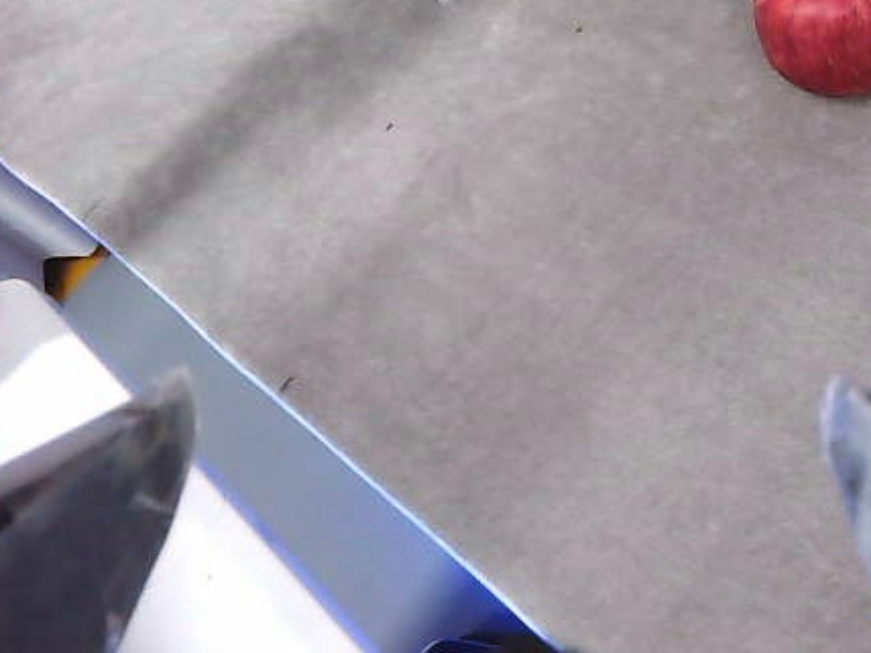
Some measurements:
Question: Quick one: lateral offset from the jaws to the apple at column 841, row 5, in inches? A rough figure will do. Answer in a sentence.
Answer: The sideways correction needed to align the end effector with the apple at column 841, row 5 is 5 inches right.

Question: Teleop check — nudging the hand 5 inches forward, would it still be short of the apple at column 841, row 5? Yes or no?
Answer: Yes.

